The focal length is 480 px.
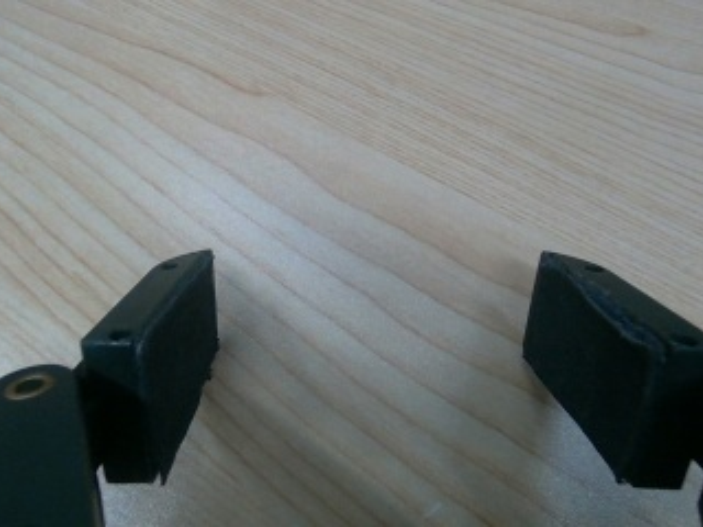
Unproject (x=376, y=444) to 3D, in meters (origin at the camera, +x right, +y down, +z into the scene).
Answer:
(0.005, 0.036, 0.096)

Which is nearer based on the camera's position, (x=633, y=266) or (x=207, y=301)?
(x=207, y=301)

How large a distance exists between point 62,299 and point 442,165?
0.333ft

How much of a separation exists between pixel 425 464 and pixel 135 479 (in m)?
0.054

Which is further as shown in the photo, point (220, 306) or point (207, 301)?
point (220, 306)

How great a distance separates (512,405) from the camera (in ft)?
0.331

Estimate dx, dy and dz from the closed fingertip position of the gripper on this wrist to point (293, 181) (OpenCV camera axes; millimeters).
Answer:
(-18, -28, 14)

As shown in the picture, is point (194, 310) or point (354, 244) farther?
point (354, 244)

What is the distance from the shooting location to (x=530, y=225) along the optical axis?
0.123m

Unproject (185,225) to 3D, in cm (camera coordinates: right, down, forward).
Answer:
(-4.2, -1.0, 11.9)

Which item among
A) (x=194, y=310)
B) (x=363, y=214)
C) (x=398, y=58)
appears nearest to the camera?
(x=194, y=310)

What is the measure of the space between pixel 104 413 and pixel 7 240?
7.6 centimetres

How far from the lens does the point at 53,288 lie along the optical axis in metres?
0.109

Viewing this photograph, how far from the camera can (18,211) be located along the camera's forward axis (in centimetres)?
11.8

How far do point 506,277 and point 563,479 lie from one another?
0.145 feet

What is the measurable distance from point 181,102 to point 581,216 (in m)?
0.116

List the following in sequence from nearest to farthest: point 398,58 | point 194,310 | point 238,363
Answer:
1. point 194,310
2. point 238,363
3. point 398,58

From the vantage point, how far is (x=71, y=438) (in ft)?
0.172

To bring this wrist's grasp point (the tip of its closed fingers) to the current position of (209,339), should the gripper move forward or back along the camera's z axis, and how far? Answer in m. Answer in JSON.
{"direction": "back", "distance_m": 0.022}

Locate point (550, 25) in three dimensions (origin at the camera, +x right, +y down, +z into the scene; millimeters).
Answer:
(66, -80, 163)

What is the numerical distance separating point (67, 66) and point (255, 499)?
0.461ft

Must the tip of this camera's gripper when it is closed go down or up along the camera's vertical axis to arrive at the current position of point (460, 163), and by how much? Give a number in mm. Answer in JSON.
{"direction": "up", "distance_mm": 34}

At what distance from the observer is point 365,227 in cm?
12.1

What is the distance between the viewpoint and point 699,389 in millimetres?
63

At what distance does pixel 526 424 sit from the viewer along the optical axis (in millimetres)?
99

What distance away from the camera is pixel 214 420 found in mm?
97

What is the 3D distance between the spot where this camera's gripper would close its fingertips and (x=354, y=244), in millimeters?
12
